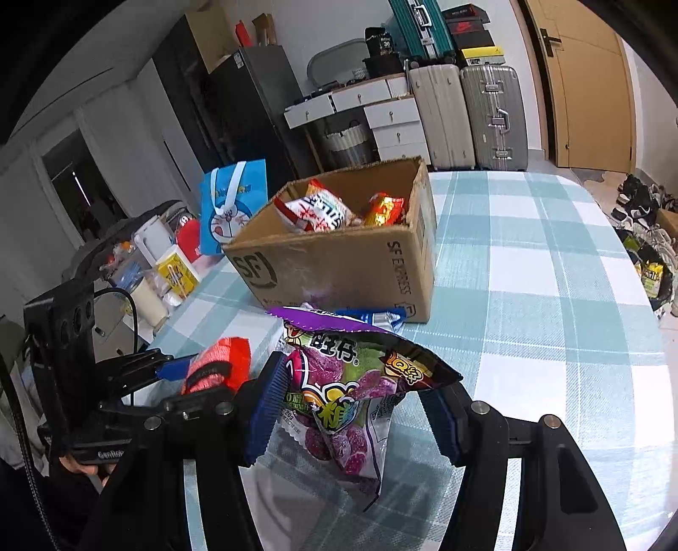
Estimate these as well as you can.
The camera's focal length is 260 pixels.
Under 90 centimeters from the camera, the spot at (162, 265)? Reply YES or NO.
YES.
Find a purple gummy bag. Give the pixel, then the depth in centimetres.
(352, 382), 10 centimeters
